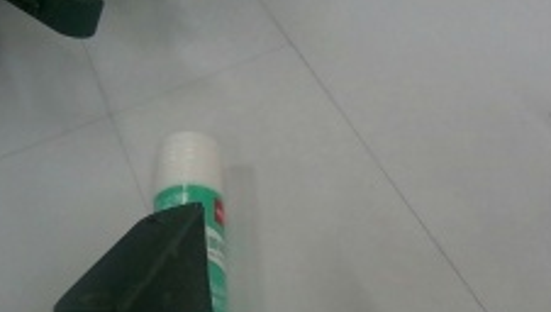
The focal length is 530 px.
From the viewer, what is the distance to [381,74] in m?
0.247

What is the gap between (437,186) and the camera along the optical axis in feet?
0.672

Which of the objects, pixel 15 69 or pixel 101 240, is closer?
pixel 101 240

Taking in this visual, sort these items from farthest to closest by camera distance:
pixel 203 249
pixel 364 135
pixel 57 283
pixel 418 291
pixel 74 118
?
pixel 74 118 > pixel 364 135 > pixel 57 283 > pixel 418 291 > pixel 203 249

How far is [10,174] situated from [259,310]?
0.128 metres

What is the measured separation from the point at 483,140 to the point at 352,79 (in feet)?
0.220

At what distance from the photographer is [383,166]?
21.5 cm

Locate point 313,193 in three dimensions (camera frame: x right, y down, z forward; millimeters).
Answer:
(16, 15, 212)

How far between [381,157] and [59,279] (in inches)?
5.23

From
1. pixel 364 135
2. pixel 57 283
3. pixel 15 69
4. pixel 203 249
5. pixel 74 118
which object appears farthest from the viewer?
pixel 15 69

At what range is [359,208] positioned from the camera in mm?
204

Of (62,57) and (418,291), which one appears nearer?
(418,291)

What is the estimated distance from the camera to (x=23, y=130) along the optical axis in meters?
0.256

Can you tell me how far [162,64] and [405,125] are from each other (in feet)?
0.403

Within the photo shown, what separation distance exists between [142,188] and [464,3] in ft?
0.596

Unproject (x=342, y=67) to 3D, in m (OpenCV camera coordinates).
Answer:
(0.032, -0.042, 0.254)

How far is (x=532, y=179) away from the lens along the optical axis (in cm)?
20.0

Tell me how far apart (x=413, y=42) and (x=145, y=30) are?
13.7cm

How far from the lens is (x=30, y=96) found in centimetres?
26.9

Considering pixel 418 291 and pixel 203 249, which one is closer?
pixel 203 249

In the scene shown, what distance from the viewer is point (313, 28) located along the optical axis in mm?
273

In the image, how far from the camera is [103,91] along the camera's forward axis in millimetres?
265

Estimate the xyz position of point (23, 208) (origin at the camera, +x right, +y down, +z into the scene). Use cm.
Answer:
(-10.1, 2.2, 22.8)
